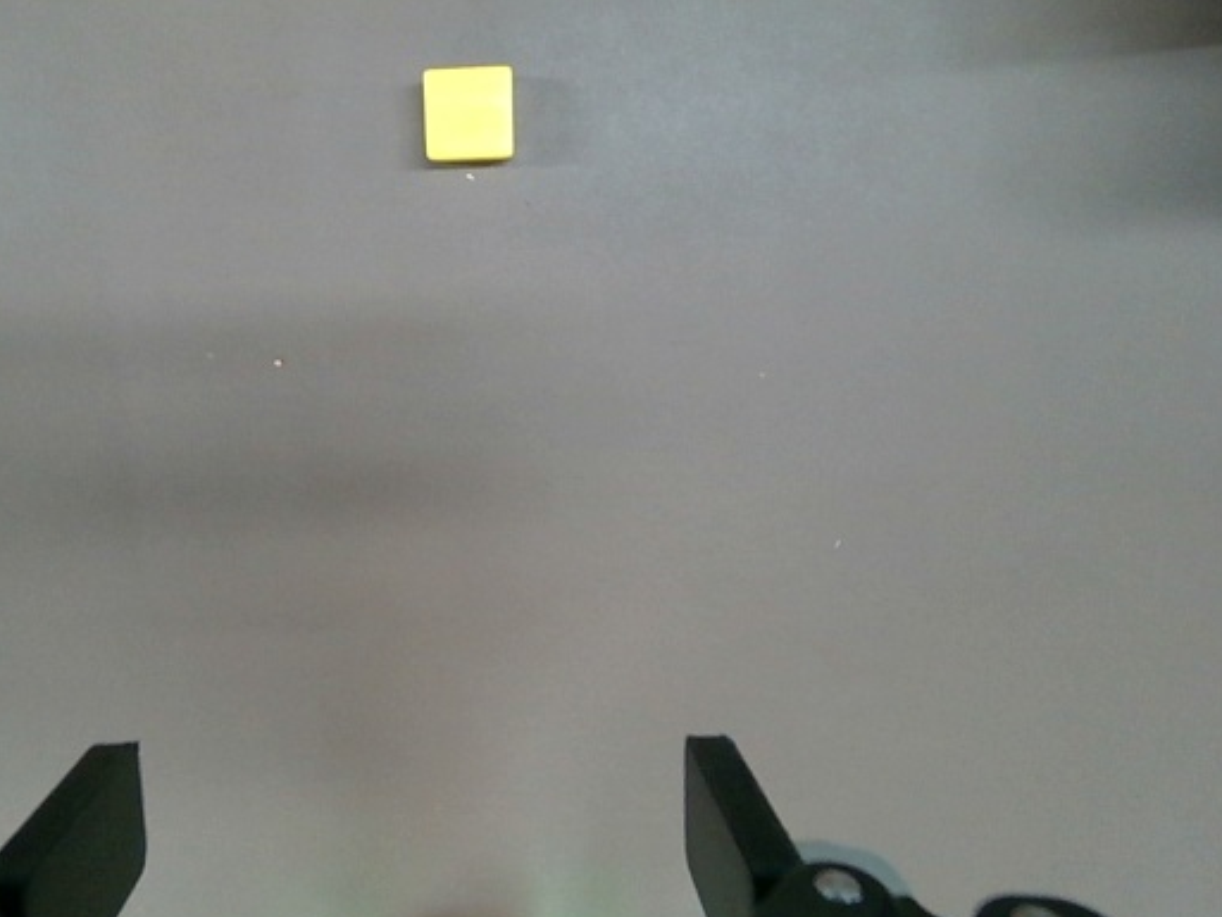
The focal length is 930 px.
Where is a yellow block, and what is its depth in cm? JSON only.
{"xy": [465, 101], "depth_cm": 52.0}
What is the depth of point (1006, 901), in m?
0.10
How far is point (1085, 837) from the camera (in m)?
0.66
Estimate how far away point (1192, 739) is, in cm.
63.7
